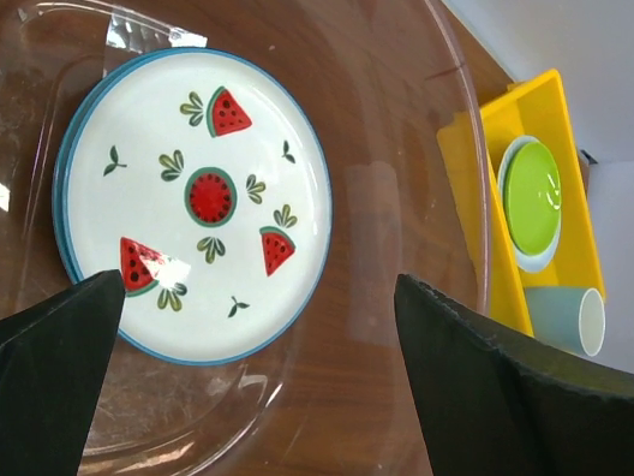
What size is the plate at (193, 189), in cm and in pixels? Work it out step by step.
Real span ≈ 20.5 cm
Opposite edges: (192, 48), (192, 363)
Span in the image = 363 − 48 = 315 px
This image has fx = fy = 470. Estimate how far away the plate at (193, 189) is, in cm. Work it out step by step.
Distance = focal length × real span / span in the image = 470 × 20.5 / 315 = 30.6 cm
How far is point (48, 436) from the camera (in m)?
0.10
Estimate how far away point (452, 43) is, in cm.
30.0
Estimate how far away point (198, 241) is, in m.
0.31
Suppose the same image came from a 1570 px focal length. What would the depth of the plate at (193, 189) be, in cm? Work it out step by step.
Distance = focal length × real span / span in the image = 1570 × 20.5 / 315 = 102.2 cm
